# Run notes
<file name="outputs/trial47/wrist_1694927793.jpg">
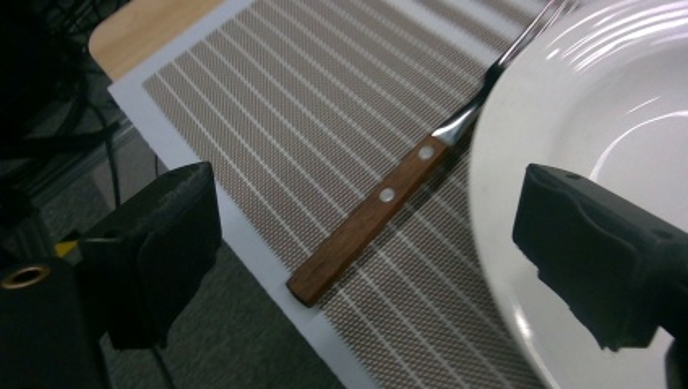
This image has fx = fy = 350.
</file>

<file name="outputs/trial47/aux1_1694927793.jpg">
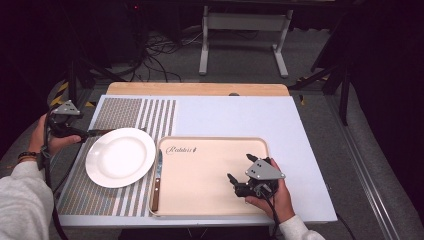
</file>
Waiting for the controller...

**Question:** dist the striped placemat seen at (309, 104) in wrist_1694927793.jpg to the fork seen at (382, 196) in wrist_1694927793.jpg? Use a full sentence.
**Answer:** Between the striped placemat seen at (309, 104) in wrist_1694927793.jpg and the fork seen at (382, 196) in wrist_1694927793.jpg, the distance is 3.1 inches.

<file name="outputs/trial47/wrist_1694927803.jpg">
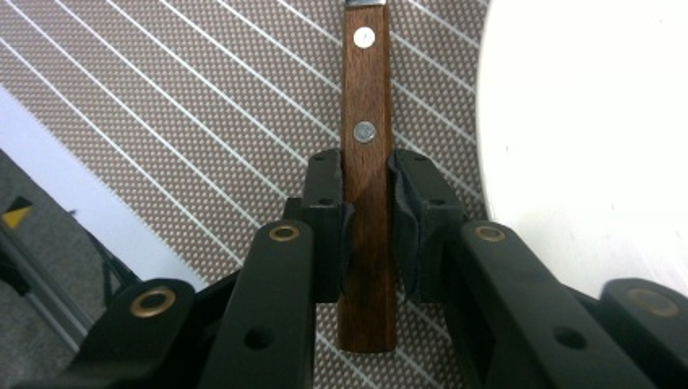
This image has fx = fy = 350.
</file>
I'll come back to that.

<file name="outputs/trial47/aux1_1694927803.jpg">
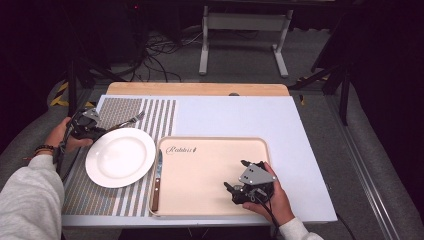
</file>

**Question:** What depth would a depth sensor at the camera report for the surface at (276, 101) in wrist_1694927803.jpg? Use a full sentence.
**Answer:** Along the camera's viewing axis, the surface at (276, 101) in wrist_1694927803.jpg is 4.7 inches out.

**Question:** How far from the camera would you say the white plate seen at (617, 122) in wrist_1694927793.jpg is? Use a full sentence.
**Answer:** From where the picture was taken, the white plate seen at (617, 122) in wrist_1694927793.jpg is about 6.6 inches away.

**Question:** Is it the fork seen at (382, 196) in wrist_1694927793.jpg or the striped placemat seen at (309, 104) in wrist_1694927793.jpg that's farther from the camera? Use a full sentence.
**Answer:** Between the striped placemat seen at (309, 104) in wrist_1694927793.jpg and the fork seen at (382, 196) in wrist_1694927793.jpg, the one that lies farther from the camera is the striped placemat.

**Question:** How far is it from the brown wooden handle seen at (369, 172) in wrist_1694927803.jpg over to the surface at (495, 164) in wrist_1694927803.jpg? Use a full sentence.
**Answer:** distance from the brown wooden handle seen at (369, 172) in wrist_1694927803.jpg to the surface at (495, 164) in wrist_1694927803.jpg is roughly 1.5 inches

